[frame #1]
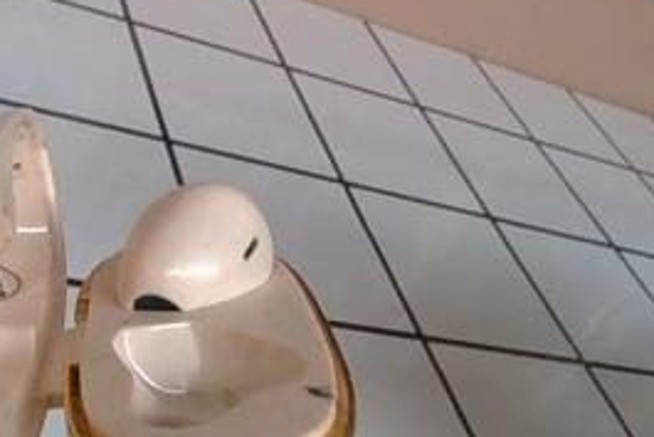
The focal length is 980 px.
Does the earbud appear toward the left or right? left
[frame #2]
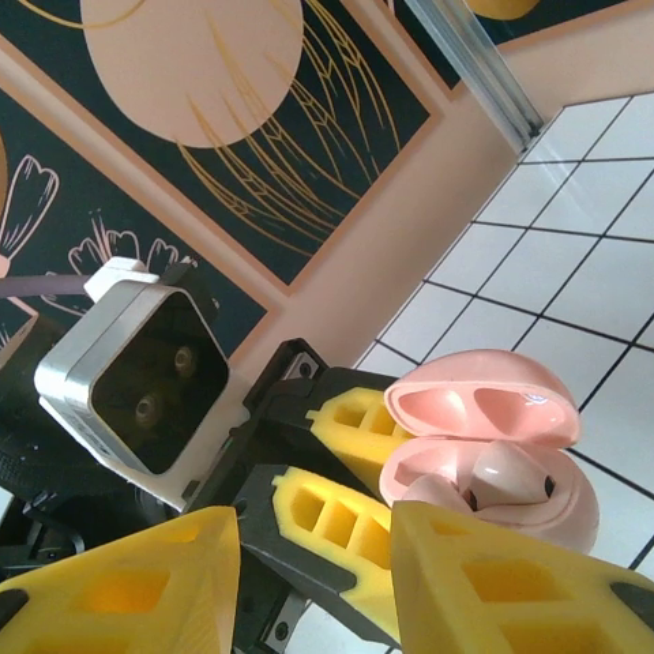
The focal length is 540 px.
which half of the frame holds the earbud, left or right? right
